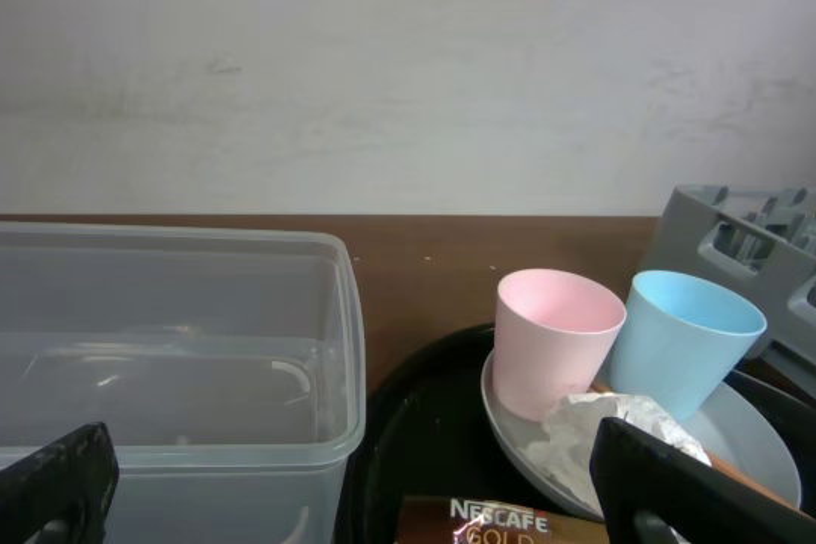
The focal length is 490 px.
Input: Would telling the robot to swing its gripper rightward in the camera frame send it toward it or away from it, with respect to the brown wrapper located at 438,520?
Output: toward it
Input: For a loop over y counting up from 0 in top-left-origin pixel coordinates, which is reached first, the brown wrapper located at 438,520 or the pink cup located at 559,360?
Output: the pink cup
